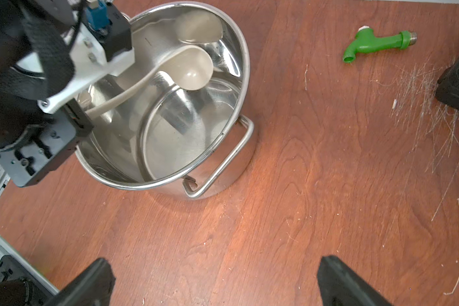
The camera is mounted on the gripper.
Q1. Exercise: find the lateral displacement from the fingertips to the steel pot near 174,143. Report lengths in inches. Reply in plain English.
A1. I need to move sideways to line up with the steel pot near 174,143, and the move is 3.6 in to the left.

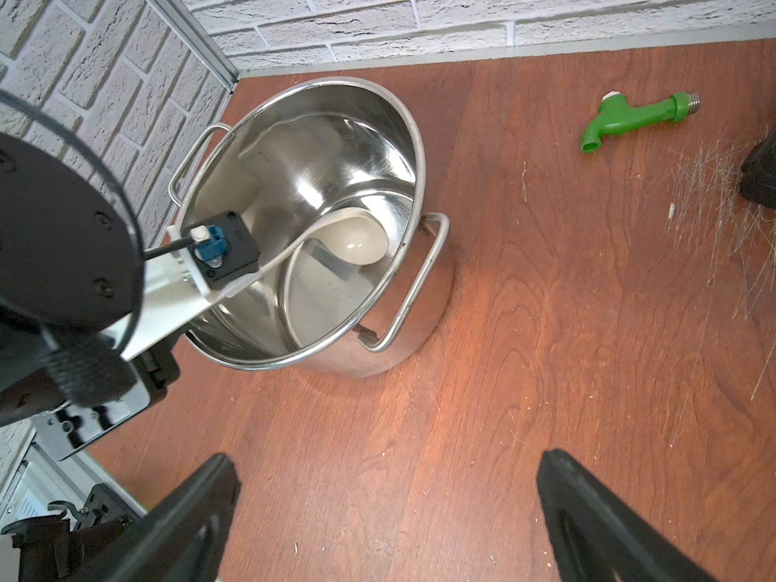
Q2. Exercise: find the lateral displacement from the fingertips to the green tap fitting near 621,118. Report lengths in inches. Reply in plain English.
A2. I need to move sideways to line up with the green tap fitting near 621,118, and the move is 9.9 in to the right.

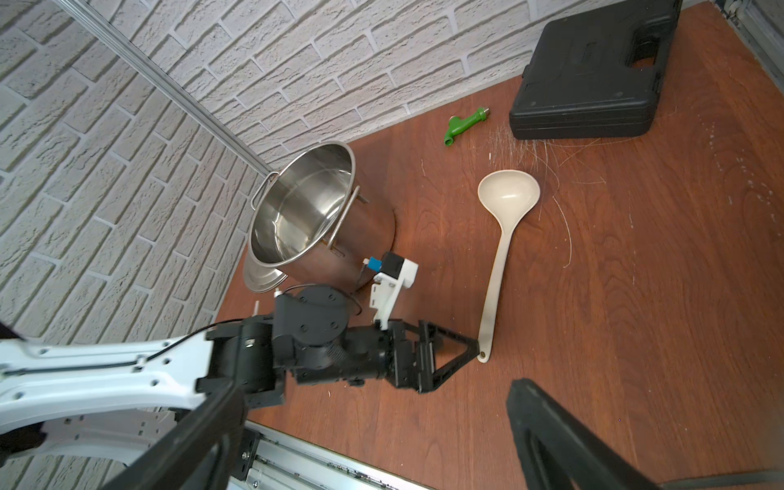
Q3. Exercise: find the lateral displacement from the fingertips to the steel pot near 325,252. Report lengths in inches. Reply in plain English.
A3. I need to move sideways to line up with the steel pot near 325,252, and the move is 3.6 in to the left.

